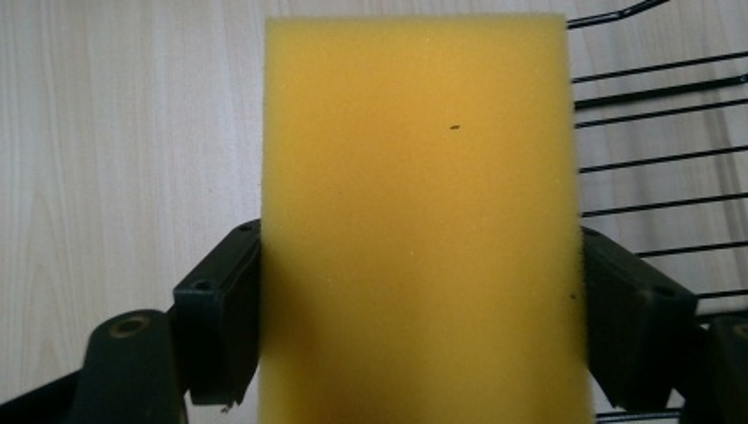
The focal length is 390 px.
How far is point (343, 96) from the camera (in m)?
0.08
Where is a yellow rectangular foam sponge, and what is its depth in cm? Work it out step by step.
Position in the image: (424, 327)
Endpoints: (263, 219), (575, 219)
Size in pixels = 575 - 263 = 312 px
Actual size ≈ 6.6 cm
Depth = focal length · actual size / size in pixels = 390 · 6.6 / 312 = 8.2 cm
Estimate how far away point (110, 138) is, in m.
0.21
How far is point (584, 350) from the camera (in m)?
0.08
